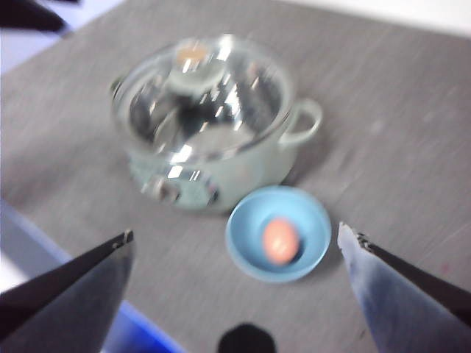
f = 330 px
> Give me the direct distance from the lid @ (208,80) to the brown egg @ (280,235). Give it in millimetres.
204mm.
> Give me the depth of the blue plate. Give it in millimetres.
421mm.
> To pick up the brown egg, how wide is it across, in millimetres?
44mm.
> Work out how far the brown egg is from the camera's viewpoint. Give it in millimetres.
398mm.
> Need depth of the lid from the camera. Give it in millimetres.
393mm.
